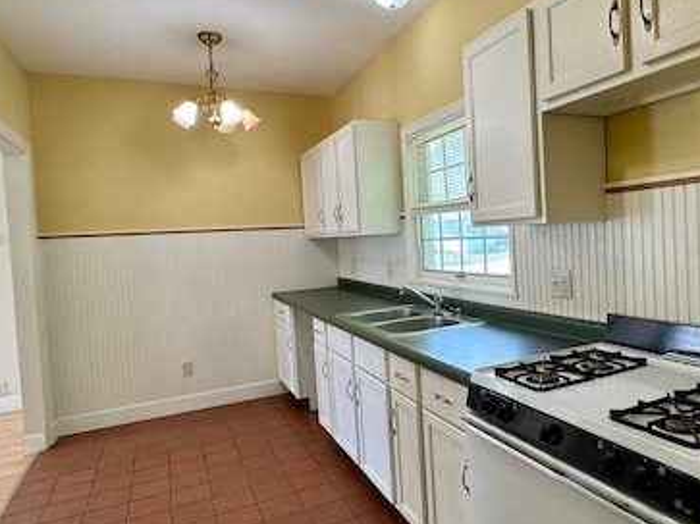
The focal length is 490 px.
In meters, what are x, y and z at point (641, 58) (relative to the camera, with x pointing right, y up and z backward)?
(0.78, 0.55, -1.22)

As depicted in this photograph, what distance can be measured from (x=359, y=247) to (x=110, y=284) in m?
1.89

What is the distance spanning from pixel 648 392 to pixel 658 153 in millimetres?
794

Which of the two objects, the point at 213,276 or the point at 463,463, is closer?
the point at 463,463

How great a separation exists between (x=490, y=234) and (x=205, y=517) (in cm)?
199

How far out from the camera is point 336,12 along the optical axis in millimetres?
2773

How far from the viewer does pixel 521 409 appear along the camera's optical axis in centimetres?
127

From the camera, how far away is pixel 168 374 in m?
4.14

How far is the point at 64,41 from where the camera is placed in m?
3.22

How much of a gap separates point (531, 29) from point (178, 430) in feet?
11.4

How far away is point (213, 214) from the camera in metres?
4.22

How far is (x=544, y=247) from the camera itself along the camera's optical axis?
2.02 m

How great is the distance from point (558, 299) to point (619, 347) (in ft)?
1.23

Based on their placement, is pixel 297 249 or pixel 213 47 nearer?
pixel 213 47

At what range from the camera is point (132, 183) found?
402 cm

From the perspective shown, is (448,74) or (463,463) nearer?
(463,463)

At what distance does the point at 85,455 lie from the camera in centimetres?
351

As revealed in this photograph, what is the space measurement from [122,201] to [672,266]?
3.74m

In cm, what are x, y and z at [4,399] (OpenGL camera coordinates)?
(-282, -115, -458)

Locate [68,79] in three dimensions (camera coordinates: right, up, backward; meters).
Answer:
(-1.98, 1.32, -3.85)

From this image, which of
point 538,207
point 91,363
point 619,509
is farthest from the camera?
point 91,363

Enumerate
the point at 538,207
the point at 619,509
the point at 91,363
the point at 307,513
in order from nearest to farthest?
1. the point at 619,509
2. the point at 538,207
3. the point at 307,513
4. the point at 91,363

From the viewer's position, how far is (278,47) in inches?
130
